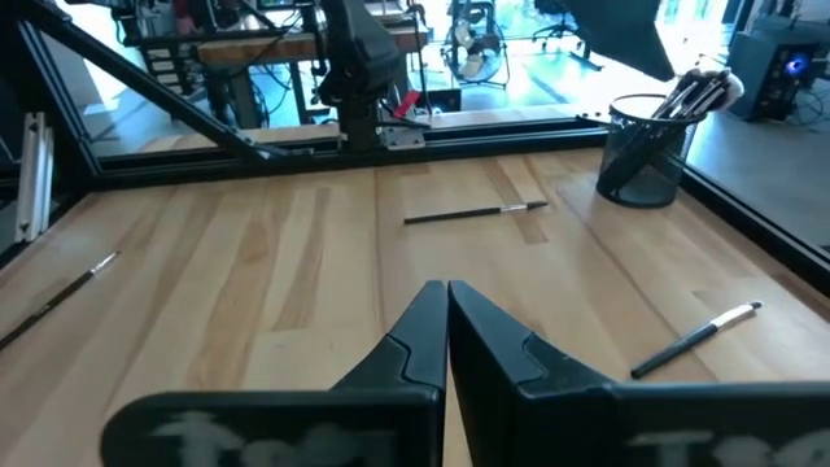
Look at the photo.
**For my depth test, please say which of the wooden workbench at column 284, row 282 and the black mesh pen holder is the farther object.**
It's the black mesh pen holder.

